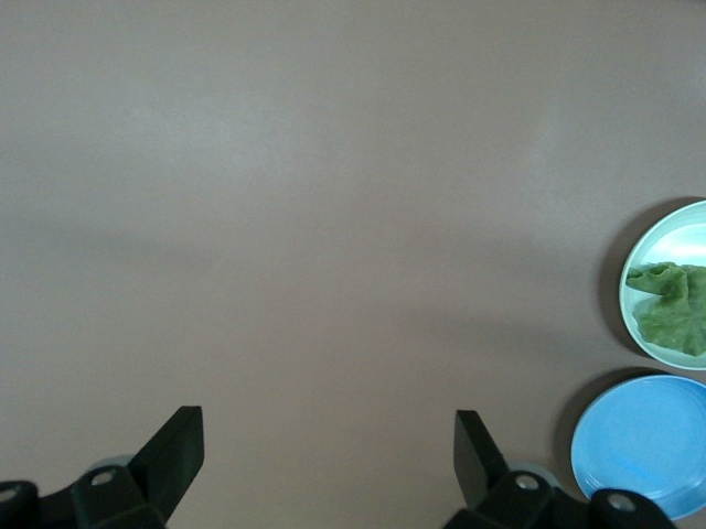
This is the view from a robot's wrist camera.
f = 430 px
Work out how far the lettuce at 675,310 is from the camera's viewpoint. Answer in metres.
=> about 0.482 metres
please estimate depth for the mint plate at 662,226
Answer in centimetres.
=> about 47.4 centimetres
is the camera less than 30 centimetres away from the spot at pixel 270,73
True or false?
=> false
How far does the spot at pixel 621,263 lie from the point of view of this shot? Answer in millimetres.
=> about 500 millimetres
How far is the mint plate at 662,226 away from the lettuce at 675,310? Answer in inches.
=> about 3.8 inches
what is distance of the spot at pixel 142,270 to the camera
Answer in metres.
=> about 0.524 metres
